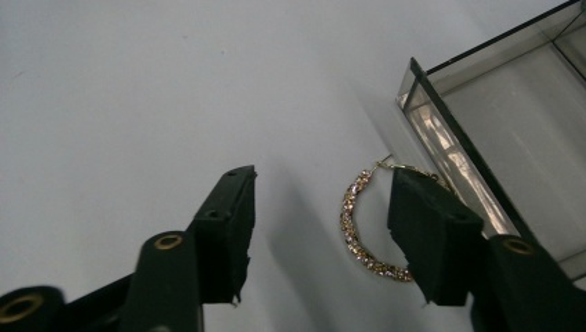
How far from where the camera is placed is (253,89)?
0.443 feet

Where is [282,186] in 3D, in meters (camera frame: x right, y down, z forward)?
(-0.004, 0.008, 0.122)

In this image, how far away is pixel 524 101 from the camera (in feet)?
0.387

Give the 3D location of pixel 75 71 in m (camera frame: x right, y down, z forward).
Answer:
(-0.110, -0.048, 0.151)

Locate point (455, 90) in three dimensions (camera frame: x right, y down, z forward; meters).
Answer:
(0.067, -0.031, 0.123)

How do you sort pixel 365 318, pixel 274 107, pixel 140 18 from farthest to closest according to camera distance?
pixel 140 18, pixel 274 107, pixel 365 318

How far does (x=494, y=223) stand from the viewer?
106 millimetres

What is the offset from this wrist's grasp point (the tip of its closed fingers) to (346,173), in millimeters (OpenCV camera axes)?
(12, -3, 7)

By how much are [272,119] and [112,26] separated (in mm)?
104

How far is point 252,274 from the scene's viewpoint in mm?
114

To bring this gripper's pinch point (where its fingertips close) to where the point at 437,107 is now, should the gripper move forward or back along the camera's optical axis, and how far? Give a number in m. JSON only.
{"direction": "back", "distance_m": 0.019}

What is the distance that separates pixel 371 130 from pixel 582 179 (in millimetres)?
77

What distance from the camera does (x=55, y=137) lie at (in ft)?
0.466

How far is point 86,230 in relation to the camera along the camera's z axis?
5.02 inches

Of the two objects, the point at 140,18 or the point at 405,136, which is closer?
the point at 405,136

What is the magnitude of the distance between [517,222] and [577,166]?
54 mm

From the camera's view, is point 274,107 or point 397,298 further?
point 274,107

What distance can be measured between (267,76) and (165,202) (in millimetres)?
71

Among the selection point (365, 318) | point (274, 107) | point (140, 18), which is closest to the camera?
point (365, 318)

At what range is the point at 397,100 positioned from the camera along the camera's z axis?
12.5 centimetres

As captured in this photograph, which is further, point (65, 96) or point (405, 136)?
point (65, 96)

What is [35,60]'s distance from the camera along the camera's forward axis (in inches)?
6.15

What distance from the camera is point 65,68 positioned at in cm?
15.2

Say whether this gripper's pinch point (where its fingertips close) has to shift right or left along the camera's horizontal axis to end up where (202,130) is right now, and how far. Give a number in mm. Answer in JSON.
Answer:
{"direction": "left", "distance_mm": 49}

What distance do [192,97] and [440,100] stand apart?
0.337ft

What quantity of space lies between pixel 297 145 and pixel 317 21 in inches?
2.44

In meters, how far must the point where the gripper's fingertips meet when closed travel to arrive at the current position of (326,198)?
0.010
